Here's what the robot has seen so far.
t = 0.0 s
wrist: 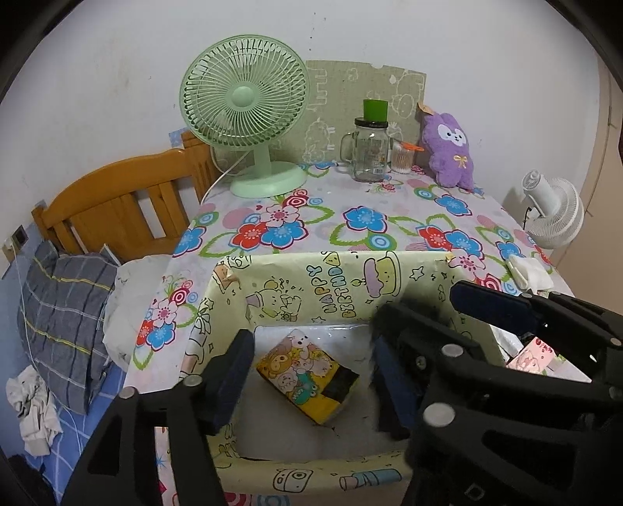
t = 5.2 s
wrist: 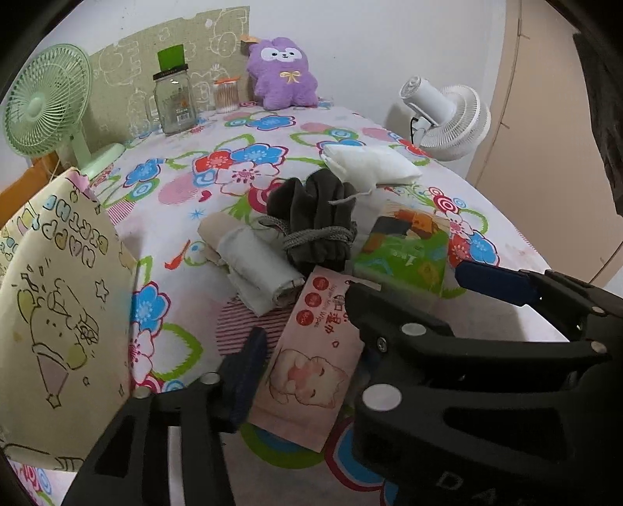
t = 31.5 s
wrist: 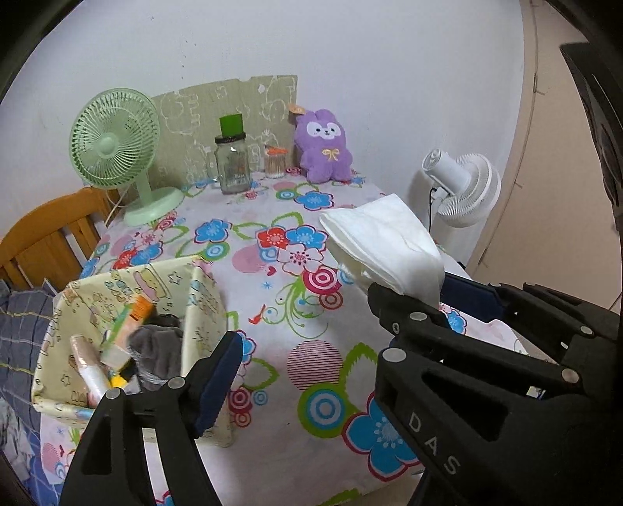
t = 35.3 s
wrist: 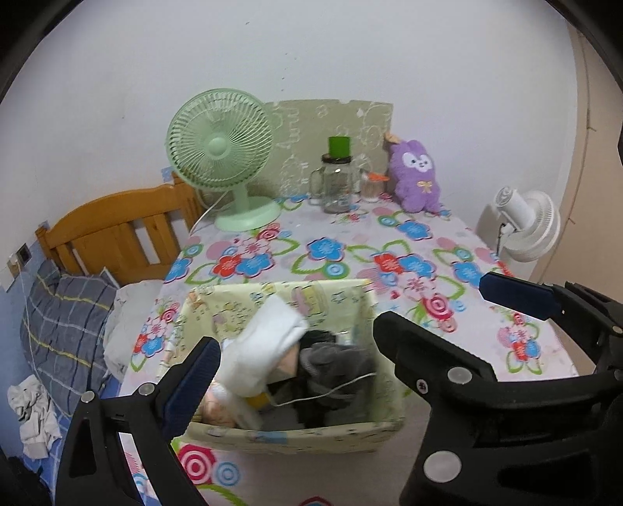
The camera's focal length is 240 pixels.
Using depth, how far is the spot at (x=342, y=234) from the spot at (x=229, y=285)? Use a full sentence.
The Euclidean distance from the spot at (x=342, y=234) to the spot at (x=229, y=285) measures 31.6 cm.
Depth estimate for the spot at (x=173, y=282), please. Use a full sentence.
Measured from the camera, the spot at (x=173, y=282) is 40.1 cm away.
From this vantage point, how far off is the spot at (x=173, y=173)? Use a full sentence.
The spot at (x=173, y=173) sits 55.8 cm from the camera.
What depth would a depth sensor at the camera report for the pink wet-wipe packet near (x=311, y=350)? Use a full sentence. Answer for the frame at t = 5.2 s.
Along the camera's viewing axis, the pink wet-wipe packet near (x=311, y=350) is 11.1 cm out.
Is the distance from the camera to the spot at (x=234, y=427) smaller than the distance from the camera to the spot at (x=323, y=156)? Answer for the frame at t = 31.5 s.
Yes
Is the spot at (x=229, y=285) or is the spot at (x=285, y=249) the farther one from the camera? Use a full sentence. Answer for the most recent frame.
Checking the spot at (x=229, y=285) against the spot at (x=285, y=249), the farther from the camera turns out to be the spot at (x=285, y=249).
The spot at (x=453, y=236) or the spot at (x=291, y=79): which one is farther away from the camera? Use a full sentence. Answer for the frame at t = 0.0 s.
Ranking the spot at (x=453, y=236) and the spot at (x=291, y=79) by depth, the farther comes out as the spot at (x=453, y=236).
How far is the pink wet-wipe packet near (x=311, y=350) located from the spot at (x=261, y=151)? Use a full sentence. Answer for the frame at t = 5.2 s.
As the crow flies, the pink wet-wipe packet near (x=311, y=350) to the spot at (x=261, y=151) is 25.1 cm.
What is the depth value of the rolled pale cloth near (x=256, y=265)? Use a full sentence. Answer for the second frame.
From the lens, the rolled pale cloth near (x=256, y=265) is about 13.5 cm away.
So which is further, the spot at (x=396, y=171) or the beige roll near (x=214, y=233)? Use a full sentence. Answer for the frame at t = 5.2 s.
Comparing how far the spot at (x=396, y=171) and the beige roll near (x=214, y=233) are from the camera, the farther is the spot at (x=396, y=171).
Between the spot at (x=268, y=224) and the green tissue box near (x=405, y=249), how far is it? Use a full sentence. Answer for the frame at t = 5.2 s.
The real-world distance between the green tissue box near (x=405, y=249) and the spot at (x=268, y=224) is approximately 8.4 cm.
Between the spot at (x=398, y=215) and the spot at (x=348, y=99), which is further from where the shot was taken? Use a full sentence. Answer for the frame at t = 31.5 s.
Measured from the camera, the farther of the spot at (x=348, y=99) and the spot at (x=398, y=215) is the spot at (x=348, y=99).
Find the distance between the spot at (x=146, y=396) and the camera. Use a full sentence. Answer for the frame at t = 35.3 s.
The depth at the spot at (x=146, y=396) is 6.1 cm.
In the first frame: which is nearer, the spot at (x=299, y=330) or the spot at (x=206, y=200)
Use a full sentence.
The nearer to the camera, of the spot at (x=299, y=330) and the spot at (x=206, y=200), is the spot at (x=299, y=330).
